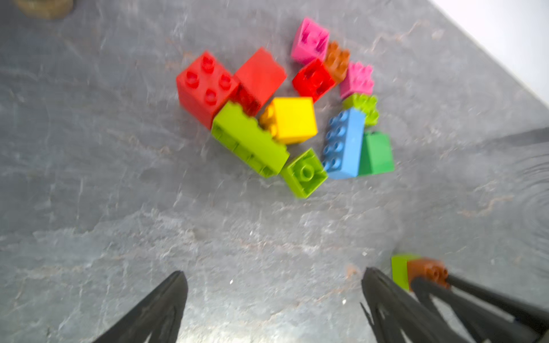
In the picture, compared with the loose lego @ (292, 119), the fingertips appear lower.
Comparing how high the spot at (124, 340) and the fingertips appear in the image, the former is lower.
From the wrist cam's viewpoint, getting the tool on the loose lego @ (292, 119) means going up.
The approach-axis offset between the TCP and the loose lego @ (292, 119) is 107 millimetres.
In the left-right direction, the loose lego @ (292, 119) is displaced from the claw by 17 millimetres right.
